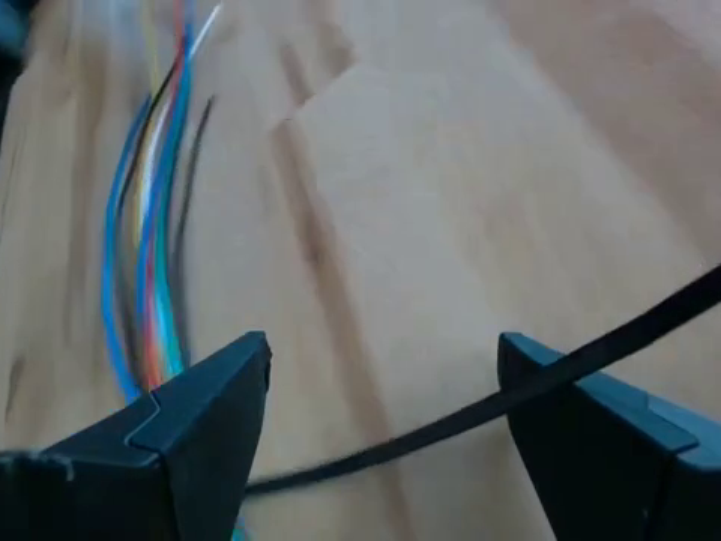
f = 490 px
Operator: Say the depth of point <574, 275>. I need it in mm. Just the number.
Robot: 114
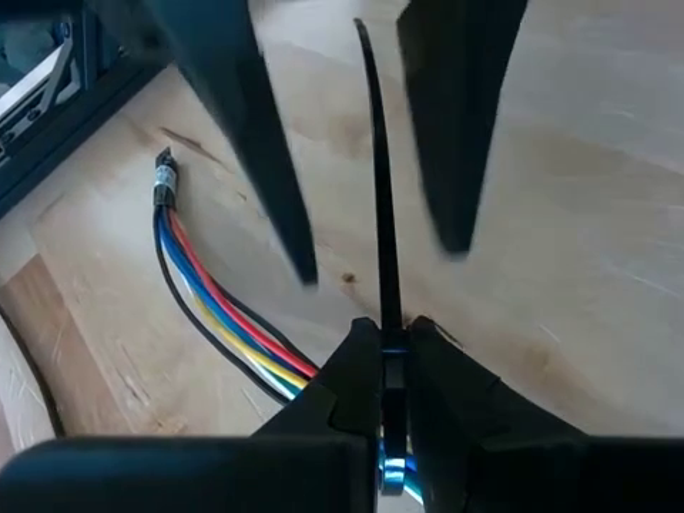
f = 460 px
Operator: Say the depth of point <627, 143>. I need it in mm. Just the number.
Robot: 145
